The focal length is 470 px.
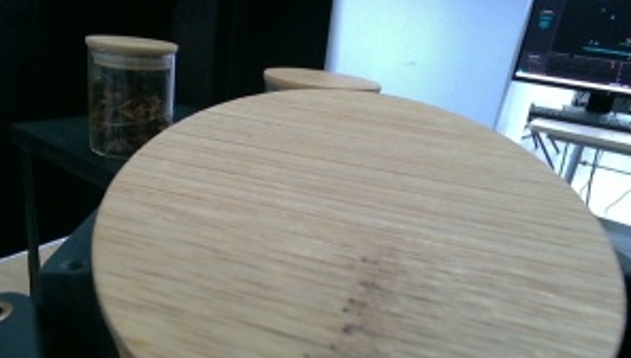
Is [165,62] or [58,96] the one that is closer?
[165,62]

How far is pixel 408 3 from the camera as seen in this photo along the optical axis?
1784mm

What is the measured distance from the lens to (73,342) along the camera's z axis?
7.2cm

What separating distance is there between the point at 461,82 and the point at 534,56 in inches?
9.92

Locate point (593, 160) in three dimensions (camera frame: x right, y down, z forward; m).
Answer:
(1.036, -0.067, 1.824)

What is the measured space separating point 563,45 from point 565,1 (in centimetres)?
14.7

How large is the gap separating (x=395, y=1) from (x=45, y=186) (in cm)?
139.3

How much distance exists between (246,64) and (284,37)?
7.39 inches

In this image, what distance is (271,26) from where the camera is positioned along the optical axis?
1714mm

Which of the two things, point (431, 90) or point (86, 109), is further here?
point (431, 90)

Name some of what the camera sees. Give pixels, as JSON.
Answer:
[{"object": "round pale bamboo lid", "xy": [357, 271]}]

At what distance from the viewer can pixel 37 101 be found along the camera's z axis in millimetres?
1226

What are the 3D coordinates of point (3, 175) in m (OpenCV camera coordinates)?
(-0.866, -0.009, 1.209)

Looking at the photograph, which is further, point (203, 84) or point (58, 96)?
point (203, 84)

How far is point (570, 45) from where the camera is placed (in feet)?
5.48

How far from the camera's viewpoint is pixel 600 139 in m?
1.41

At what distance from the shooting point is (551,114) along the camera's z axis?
160.5 cm

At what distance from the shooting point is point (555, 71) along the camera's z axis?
5.592 ft
